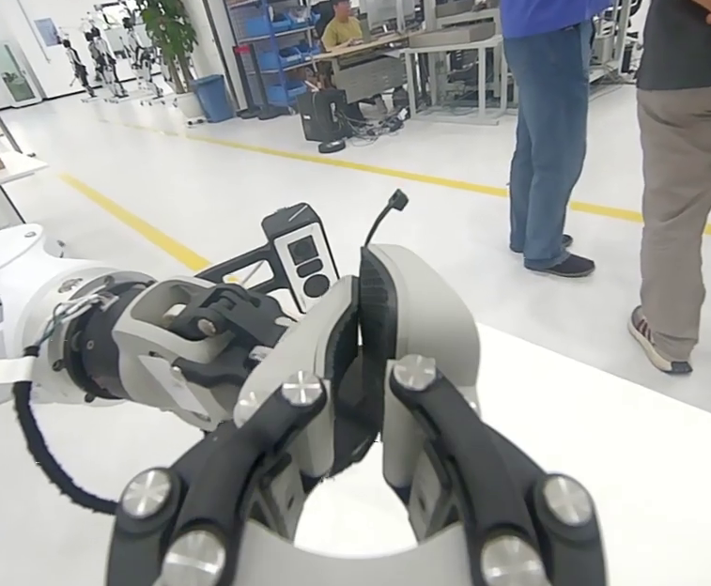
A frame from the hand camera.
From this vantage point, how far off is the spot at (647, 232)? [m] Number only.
1.14

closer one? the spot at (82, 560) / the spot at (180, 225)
spot at (82, 560)

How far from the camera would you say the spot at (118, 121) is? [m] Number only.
5.79

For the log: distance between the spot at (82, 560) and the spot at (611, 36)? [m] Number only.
4.93

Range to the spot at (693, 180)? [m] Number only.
1.00

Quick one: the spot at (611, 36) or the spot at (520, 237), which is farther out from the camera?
spot at (611, 36)

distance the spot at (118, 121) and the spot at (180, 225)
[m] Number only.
4.17

